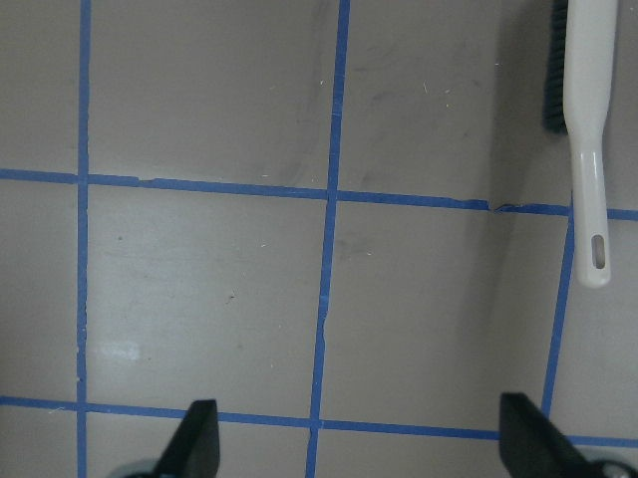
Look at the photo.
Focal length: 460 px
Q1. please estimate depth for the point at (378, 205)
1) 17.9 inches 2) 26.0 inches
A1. 1

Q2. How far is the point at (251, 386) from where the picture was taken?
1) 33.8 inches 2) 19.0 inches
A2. 2

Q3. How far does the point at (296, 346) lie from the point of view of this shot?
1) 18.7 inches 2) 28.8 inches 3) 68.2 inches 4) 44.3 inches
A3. 1

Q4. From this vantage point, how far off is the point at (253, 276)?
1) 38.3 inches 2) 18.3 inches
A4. 2

